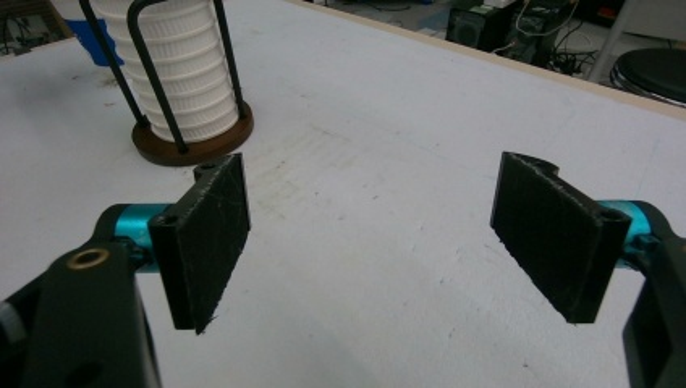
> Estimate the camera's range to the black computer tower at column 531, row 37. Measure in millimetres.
1515 millimeters
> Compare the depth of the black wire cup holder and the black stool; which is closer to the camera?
the black wire cup holder
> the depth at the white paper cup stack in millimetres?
248 millimeters
